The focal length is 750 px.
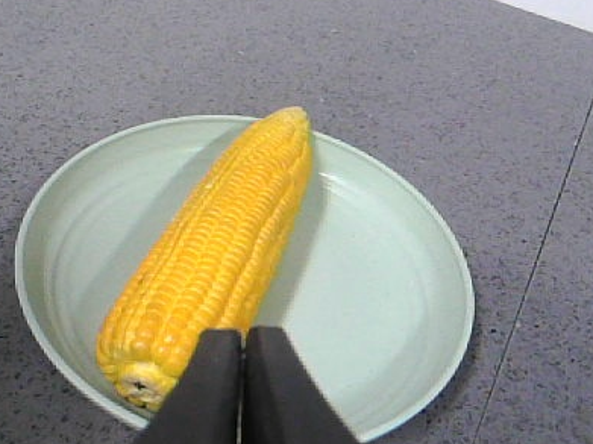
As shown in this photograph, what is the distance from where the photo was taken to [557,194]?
0.410 meters

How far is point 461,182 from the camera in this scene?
1.321 feet

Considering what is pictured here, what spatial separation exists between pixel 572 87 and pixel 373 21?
135 mm

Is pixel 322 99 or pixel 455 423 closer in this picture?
pixel 455 423

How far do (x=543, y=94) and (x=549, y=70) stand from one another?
1.20 inches

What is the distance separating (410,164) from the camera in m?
0.407

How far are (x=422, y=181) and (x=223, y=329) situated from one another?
0.976ft

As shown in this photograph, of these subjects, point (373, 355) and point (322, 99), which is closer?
point (373, 355)

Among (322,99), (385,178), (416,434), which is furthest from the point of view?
(322,99)

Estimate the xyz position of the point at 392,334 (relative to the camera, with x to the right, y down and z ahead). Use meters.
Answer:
(0.038, 0.045, 0.309)

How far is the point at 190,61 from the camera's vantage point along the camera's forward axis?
1.457 ft

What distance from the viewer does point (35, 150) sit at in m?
0.361

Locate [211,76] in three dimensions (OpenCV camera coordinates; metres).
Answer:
(-0.050, -0.085, 0.436)

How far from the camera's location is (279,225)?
31.5 cm

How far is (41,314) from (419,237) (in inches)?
6.59

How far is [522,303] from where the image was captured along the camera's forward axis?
1.134ft

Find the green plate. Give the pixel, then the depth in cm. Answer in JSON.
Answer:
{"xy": [389, 297], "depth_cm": 32.1}

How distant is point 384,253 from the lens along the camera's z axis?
0.340 metres
